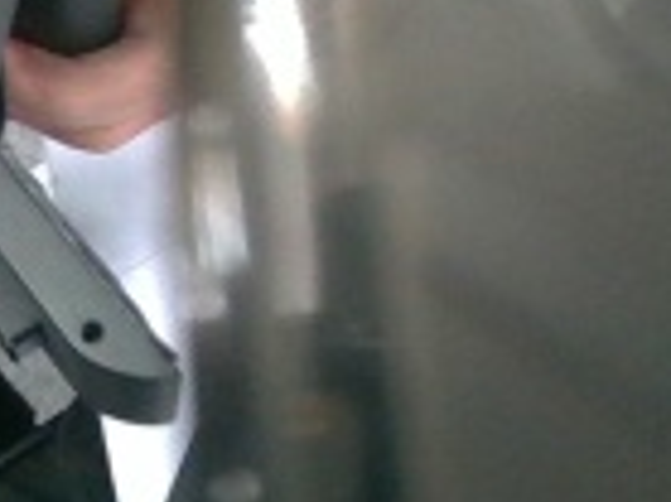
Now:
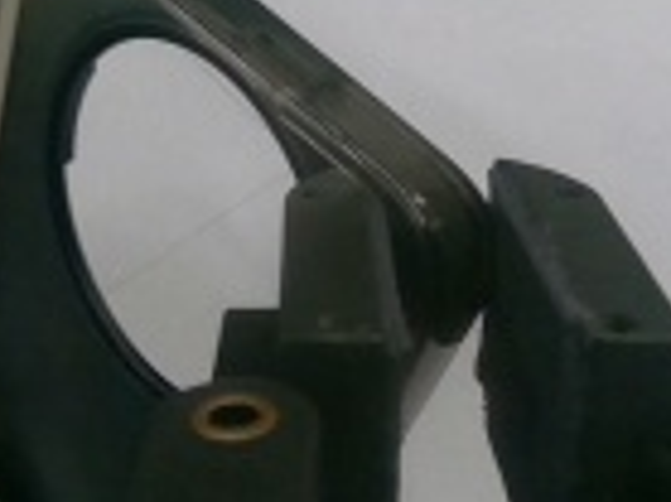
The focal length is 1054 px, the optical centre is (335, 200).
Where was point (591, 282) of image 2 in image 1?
on the gripper
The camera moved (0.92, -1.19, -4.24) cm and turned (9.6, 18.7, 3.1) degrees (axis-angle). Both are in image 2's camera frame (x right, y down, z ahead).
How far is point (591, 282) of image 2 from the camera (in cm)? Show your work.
Match in image 1: it moves with the camera, so can't triangulate
Depth ≈ 8.2 cm
